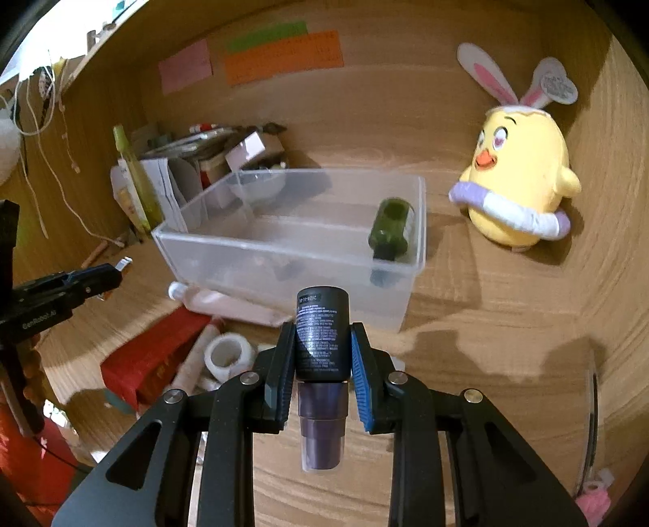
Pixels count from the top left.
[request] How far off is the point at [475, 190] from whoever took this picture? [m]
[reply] From the viewpoint of this photo, the point at [475, 190] is 0.218 m away.
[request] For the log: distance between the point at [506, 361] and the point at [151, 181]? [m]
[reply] The distance separating the point at [506, 361] and the point at [151, 181] is roughly 0.523 m.
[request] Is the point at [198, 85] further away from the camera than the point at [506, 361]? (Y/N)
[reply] Y
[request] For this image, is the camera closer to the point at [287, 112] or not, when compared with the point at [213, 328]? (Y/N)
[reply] N
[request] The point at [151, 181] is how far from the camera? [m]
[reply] Relative to the camera, the point at [151, 181] sits at a depth of 0.333 m.
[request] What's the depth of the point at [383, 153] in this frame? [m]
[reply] The camera sees the point at [383, 153] at a depth of 0.362 m.
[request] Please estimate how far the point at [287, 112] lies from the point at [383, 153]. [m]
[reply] The 3D distance between the point at [287, 112] and the point at [383, 153] comes to 0.173 m.
